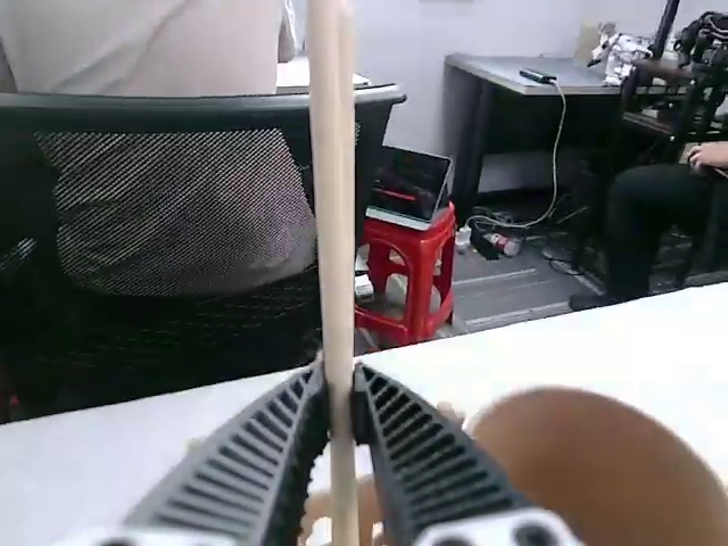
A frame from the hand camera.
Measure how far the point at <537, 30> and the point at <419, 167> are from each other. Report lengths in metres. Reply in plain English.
Around 1.13 m.
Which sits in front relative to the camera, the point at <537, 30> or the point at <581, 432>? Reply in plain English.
Going with the point at <581, 432>.
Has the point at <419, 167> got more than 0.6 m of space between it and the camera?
yes
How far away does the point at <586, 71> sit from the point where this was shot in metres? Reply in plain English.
1.99 m, roughly.
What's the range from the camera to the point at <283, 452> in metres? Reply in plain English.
About 0.09 m from the camera.
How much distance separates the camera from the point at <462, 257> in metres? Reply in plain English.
That's 2.11 m.
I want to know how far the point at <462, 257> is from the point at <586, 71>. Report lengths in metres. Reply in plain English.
About 0.85 m apart.
